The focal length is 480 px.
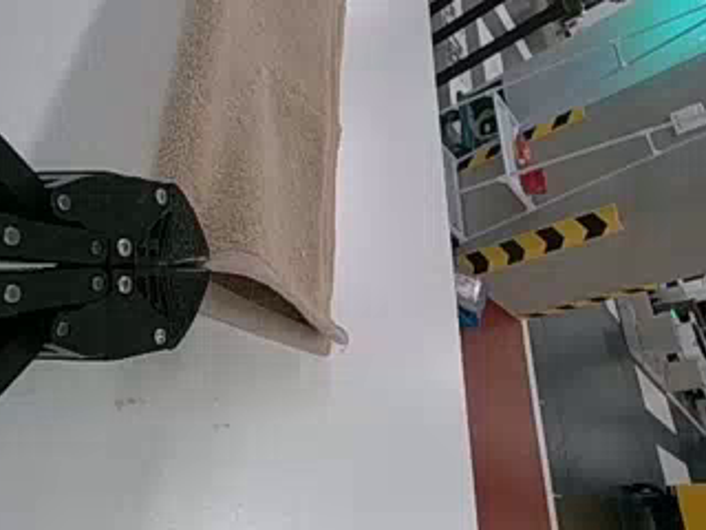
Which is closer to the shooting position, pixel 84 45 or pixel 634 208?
pixel 84 45

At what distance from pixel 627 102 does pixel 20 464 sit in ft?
8.616

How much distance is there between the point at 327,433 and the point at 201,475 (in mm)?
93

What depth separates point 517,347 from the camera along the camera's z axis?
299.4 cm

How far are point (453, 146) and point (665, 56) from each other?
44.95 inches

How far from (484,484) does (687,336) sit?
6829mm

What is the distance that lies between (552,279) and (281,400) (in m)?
2.483

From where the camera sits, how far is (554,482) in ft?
9.095

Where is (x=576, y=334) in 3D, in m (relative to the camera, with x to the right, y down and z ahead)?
(1.990, 0.617, 4.175)

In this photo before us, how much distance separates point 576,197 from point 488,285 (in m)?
0.675

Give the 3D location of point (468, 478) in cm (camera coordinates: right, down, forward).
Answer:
(10.1, 18.6, 41.4)

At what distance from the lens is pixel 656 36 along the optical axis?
219.3 cm

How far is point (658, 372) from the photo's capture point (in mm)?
6763

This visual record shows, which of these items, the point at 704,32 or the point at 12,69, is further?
the point at 704,32

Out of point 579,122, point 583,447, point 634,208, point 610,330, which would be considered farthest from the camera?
point 610,330

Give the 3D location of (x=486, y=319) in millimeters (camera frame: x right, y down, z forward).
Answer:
(772, 312, 2742)

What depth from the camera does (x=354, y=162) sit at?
440 millimetres

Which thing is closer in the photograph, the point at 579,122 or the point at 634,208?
the point at 634,208

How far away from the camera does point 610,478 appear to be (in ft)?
12.018

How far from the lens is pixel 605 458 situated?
3725 millimetres

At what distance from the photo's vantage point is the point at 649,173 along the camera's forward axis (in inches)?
78.77

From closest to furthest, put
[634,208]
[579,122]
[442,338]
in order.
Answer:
[442,338], [634,208], [579,122]

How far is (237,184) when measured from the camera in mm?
283
